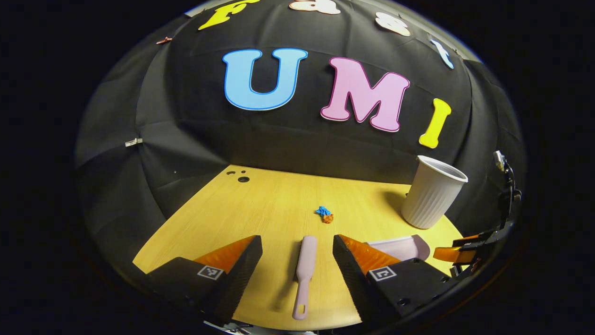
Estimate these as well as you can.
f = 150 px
Q: checking depth order, the point at (235,127) or the point at (254,211) nearer the camera?
A: the point at (254,211)
Q: checking depth order, the yellow wooden bench near (258,199) or the point at (389,157) nearer the camera?
A: the yellow wooden bench near (258,199)
Q: checking depth order, the point at (218,226) or the point at (374,219) nearer the camera?
A: the point at (218,226)
Q: checking depth order, the point at (325,224) or the point at (342,255) nearer the camera?
A: the point at (342,255)
Q: Please compute the straight-line distance between the point at (235,127) and the yellow wooden bench near (258,199). Use centimetres.
A: 35.9 centimeters
Q: I'd like to know the distance between the point at (218,226) and the point at (325,224). Use centimetres.
A: 32.3 centimeters
